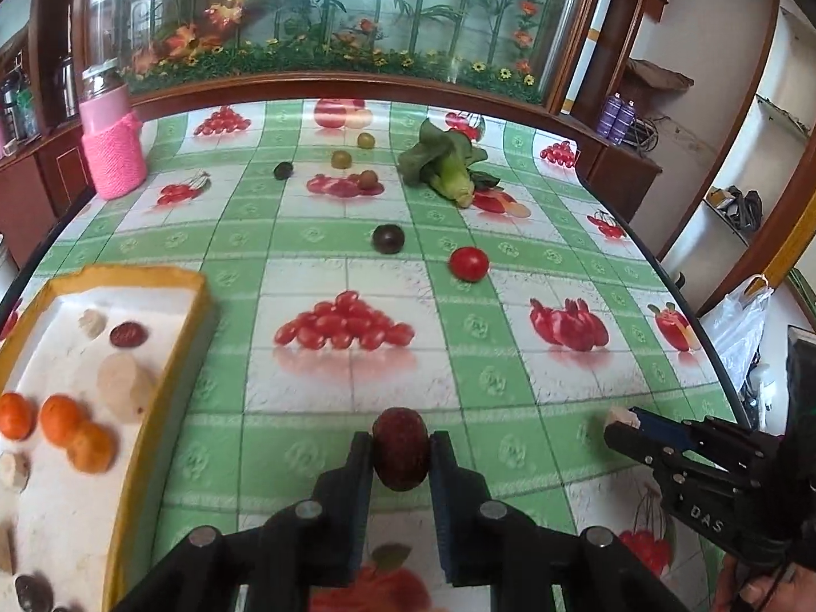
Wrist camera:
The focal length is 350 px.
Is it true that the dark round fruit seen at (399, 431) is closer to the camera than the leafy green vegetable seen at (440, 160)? Yes.
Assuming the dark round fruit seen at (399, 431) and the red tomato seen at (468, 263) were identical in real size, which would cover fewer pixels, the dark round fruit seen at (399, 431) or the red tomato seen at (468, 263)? The red tomato.
